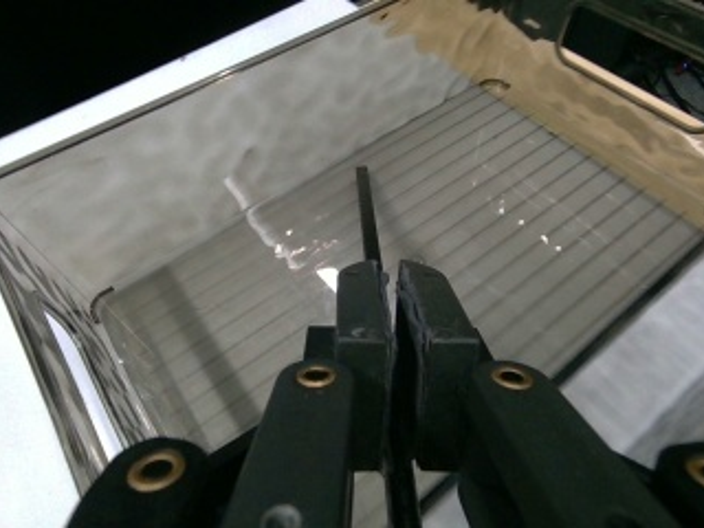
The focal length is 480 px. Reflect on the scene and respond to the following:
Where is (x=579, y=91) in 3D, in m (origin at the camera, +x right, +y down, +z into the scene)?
(0.118, -0.089, 0.249)

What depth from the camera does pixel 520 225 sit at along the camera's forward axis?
0.741 feet

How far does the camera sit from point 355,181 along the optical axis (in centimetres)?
24.4

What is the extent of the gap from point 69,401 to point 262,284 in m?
0.103

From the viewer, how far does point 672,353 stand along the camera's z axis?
189 mm

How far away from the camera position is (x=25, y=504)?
0.169 m

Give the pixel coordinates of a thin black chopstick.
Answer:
(366, 216)

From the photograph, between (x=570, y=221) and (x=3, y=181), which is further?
(x=570, y=221)

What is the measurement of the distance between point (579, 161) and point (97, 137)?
22.0cm

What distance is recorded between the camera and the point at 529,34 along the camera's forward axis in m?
0.251

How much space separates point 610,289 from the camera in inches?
8.10

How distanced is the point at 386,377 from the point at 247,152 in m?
0.159

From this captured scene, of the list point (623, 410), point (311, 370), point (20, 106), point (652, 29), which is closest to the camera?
point (311, 370)

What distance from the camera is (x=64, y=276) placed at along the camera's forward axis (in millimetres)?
189

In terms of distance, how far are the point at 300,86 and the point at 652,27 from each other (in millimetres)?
151

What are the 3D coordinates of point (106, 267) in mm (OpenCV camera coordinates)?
(-106, 1, 203)

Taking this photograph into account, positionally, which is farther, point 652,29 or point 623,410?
point 652,29

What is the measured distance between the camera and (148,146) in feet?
0.583
